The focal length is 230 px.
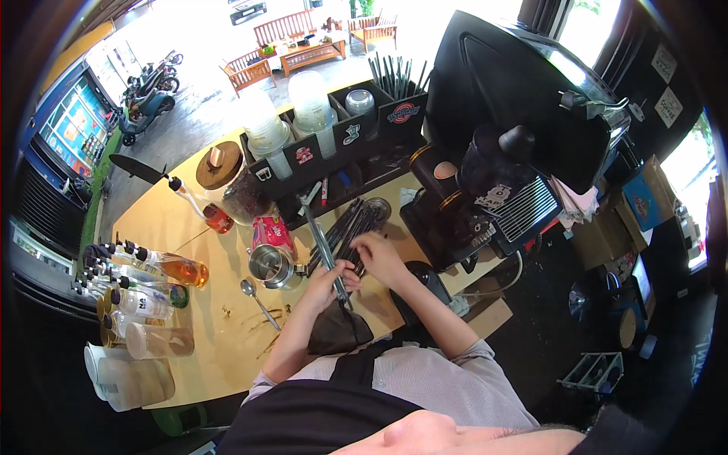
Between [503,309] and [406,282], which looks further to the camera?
[503,309]

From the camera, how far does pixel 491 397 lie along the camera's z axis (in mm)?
203

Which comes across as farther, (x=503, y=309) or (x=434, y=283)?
(x=503, y=309)

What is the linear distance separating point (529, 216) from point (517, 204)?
0.150ft

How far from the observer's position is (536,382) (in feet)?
3.658

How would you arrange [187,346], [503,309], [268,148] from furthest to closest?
[503,309]
[187,346]
[268,148]

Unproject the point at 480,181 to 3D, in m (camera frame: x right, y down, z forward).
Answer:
(0.161, -0.077, 0.303)

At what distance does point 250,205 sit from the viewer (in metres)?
0.525

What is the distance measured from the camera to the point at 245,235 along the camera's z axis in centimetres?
59.1

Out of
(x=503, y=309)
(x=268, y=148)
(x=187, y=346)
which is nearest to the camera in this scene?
(x=268, y=148)

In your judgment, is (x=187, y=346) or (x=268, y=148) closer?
(x=268, y=148)

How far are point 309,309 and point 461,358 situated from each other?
0.310 metres

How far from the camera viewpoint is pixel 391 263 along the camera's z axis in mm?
433

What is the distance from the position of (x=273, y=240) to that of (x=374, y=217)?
0.248 m

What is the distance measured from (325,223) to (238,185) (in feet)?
0.839

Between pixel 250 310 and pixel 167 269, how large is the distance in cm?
24.6

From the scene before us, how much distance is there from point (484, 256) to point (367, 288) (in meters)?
0.304

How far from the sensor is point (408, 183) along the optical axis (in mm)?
625

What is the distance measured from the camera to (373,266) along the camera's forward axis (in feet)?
1.429

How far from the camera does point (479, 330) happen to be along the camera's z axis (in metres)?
1.146

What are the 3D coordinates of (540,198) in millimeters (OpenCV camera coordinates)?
(480, -101, 514)

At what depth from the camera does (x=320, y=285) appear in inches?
16.76

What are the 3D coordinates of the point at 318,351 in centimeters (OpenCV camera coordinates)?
(-11.5, 26.6, 47.7)
